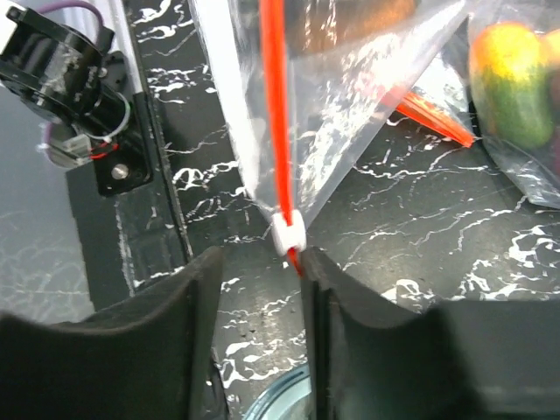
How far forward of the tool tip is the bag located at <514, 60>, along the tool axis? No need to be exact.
21 centimetres
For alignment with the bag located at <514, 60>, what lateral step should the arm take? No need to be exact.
22 centimetres right
